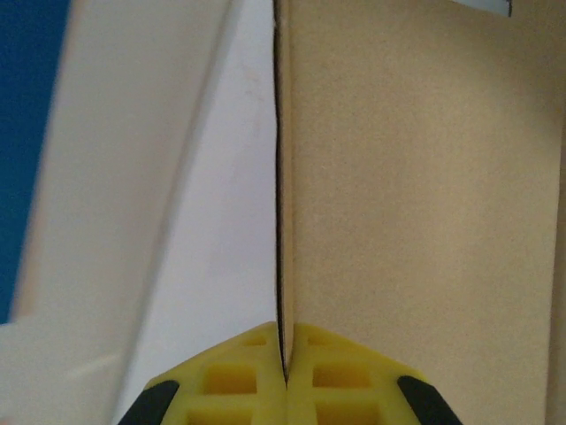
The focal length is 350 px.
Quick one: depth of point (171, 204)?
Options: 18.4cm | 87.6cm | 40.2cm
40.2cm
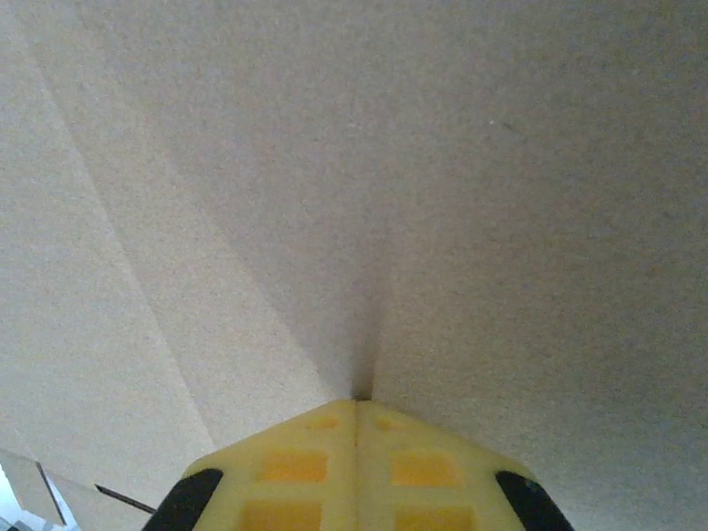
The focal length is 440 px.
Quick one: depth of point (152, 389)?
Options: 14.3cm | 6.6cm | 3.1cm | 30.7cm
14.3cm
